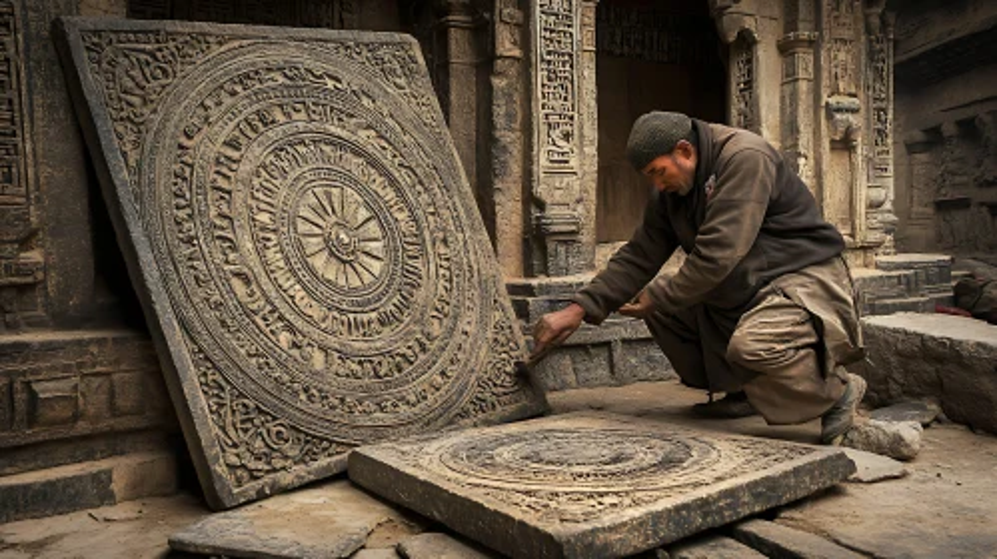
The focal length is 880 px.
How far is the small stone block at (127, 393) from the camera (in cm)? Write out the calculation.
Opposite edges: (127, 372), (127, 415)
True size ≈ 15.9 cm
Apparent size = 415 - 372 = 43 px
Depth = focal length × true size / apparent size = 880 × 15.9 / 43 = 325.4 cm
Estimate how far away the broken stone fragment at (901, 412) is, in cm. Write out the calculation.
Opposite edges: (871, 411), (935, 421)
True size ≈ 28.5 cm
Apparent size = √((935 - 871)² + (421 - 411)²) = 65 px
Depth = focal length × true size / apparent size = 880 × 28.5 / 65 = 385.8 cm
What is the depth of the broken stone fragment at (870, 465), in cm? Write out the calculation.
Opposite edges: (848, 457), (907, 469)
True size ≈ 21.3 cm
Apparent size = √((907 - 848)² + (469 - 457)²) = 60 px
Depth = focal length × true size / apparent size = 880 × 21.3 / 60 = 312.4 cm
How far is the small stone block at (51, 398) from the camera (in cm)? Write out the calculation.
Opposite edges: (29, 402), (78, 402)
True size ≈ 17.1 cm
Apparent size = 78 - 29 = 49 px
Depth = focal length × true size / apparent size = 880 × 17.1 / 49 = 307.1 cm
